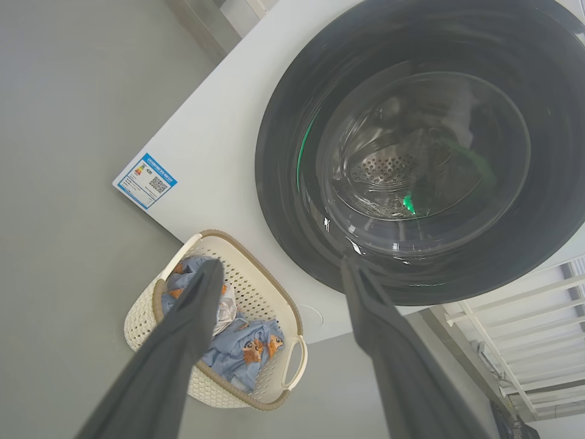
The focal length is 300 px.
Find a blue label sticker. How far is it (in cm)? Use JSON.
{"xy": [148, 182], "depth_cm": 49.8}
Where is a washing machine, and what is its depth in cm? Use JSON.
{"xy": [419, 135], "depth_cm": 43.5}
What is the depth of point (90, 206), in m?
0.496
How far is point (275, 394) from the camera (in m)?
0.472
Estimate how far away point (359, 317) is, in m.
0.085
